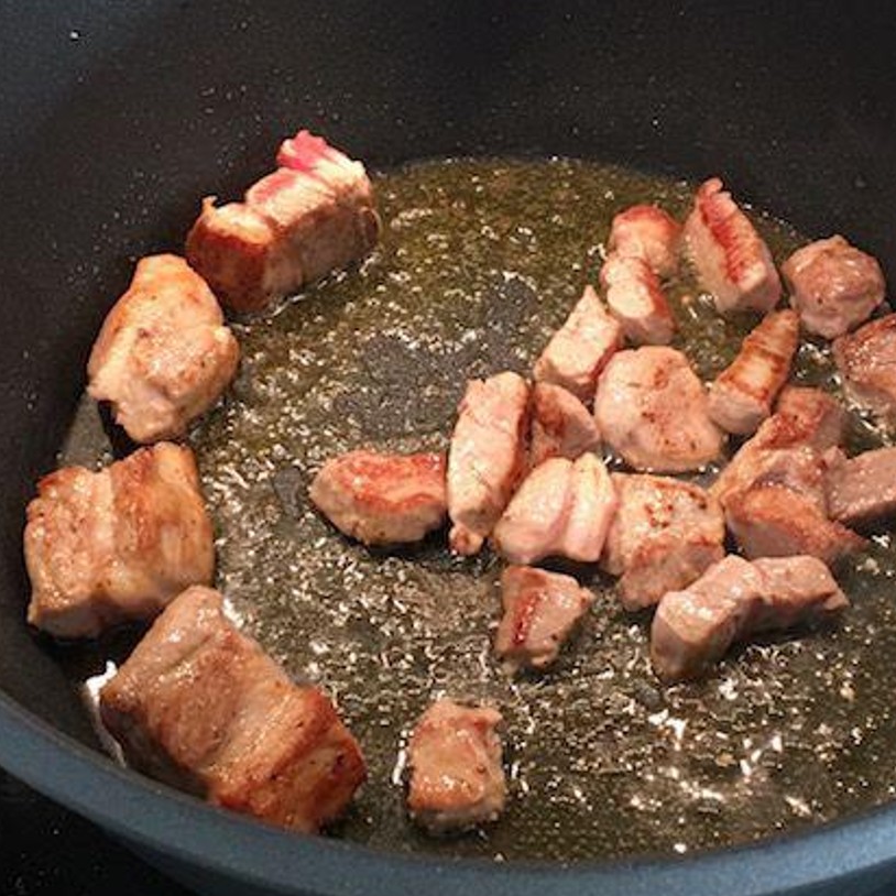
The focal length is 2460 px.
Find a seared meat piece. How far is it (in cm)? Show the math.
Position in the image: (230, 720)
Endpoints: (133, 652), (348, 804)
Apparent size = sqrt((348 - 133)^2 + (804 - 652)^2) = 263 px
Real size: about 5.3 cm
Distance = focal length * real size / apparent size = 2460 * 5.3 / 263 = 49.6 cm
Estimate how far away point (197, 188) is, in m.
0.617
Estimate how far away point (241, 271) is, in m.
0.592
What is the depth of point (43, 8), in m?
0.554
